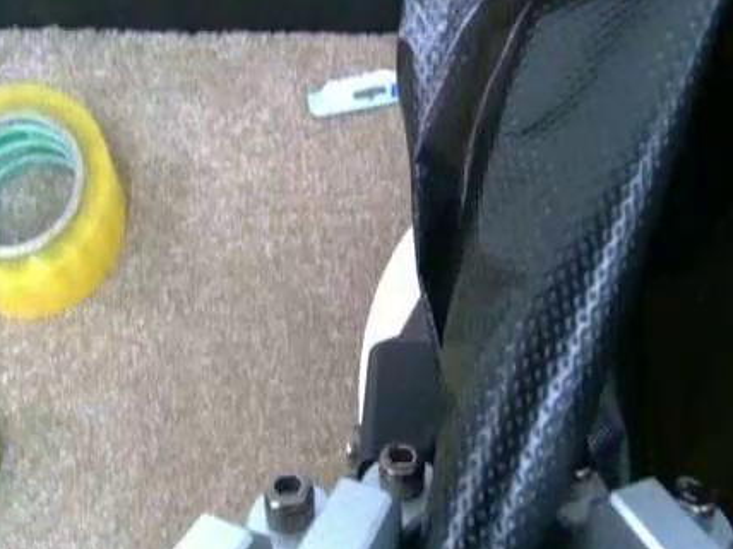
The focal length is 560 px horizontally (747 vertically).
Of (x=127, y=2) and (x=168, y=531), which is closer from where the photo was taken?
(x=168, y=531)

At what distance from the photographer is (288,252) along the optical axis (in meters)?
0.453

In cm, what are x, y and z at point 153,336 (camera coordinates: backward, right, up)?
(-42.0, -15.7, -3.5)

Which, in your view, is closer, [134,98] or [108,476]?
[108,476]

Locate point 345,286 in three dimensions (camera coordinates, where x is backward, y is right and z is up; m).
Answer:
(-0.448, -0.016, -0.008)

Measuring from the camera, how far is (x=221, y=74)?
50.0 centimetres

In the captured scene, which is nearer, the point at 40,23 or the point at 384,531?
the point at 384,531

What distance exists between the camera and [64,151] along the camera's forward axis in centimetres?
44.0

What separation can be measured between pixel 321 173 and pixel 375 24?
0.124 m

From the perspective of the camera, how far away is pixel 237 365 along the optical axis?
41.8 cm

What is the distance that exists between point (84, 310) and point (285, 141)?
0.186 m

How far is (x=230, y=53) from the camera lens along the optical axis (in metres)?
0.507

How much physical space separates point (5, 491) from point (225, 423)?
142 millimetres

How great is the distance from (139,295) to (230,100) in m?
0.150

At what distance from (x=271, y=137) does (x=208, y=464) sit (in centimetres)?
21.2

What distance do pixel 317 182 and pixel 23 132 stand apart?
0.219 meters

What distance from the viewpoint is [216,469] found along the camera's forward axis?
1.282 ft

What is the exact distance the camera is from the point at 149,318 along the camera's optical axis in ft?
1.392

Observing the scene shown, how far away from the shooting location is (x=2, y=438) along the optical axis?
38.3 cm

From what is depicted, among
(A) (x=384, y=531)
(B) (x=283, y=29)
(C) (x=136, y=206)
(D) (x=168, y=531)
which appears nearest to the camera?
(A) (x=384, y=531)

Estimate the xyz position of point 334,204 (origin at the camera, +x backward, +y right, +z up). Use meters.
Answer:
(-0.471, -0.025, 0.043)

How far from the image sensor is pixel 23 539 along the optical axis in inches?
14.22

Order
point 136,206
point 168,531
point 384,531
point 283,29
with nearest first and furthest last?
point 384,531 < point 168,531 < point 136,206 < point 283,29
